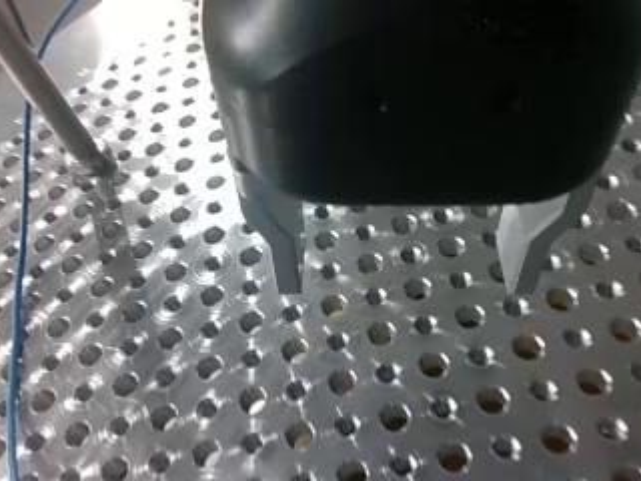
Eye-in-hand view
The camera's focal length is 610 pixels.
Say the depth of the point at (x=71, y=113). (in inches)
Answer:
9.9 inches
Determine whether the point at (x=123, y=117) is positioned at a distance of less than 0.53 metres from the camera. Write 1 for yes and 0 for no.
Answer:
1
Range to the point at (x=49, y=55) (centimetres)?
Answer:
34.3 centimetres
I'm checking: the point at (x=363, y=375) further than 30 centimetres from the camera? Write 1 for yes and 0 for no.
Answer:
0
